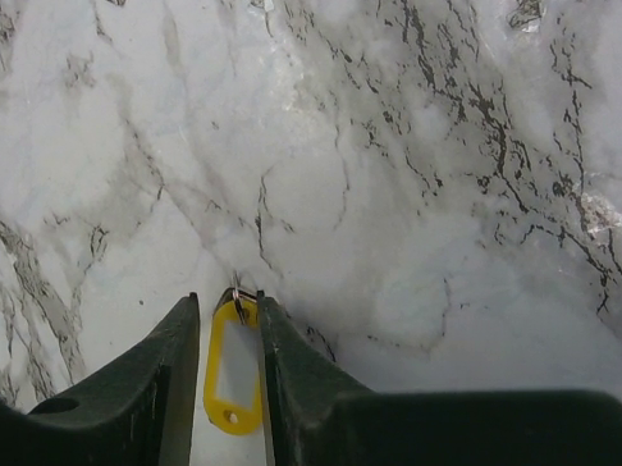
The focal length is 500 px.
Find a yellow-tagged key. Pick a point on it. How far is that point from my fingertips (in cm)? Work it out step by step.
Where the fingertips would meet: pixel (227, 307), depth ≈ 14.9 cm
Yellow-tagged key: pixel (234, 330), depth ≈ 16.8 cm
Forward = object depth − fingertip depth = 16.8 − 14.9 = 1.9 cm
Right of the fingertips ≈ 0.2 cm
Down from the fingertips ≈ 1.0 cm
Straight-line distance = √(forward² + right² + down²) = √(1.9² + 0.2² + 1.0²) = 2.2 cm
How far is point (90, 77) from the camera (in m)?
0.18
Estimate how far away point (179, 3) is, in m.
0.16
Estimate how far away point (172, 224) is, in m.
0.17
